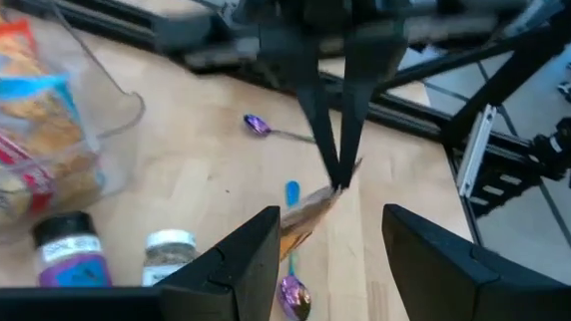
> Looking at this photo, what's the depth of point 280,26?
16.5 centimeters.
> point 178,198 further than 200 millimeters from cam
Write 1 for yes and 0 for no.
1
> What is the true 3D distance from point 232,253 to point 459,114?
57.3 centimeters.
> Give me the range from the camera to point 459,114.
54.2 centimeters.
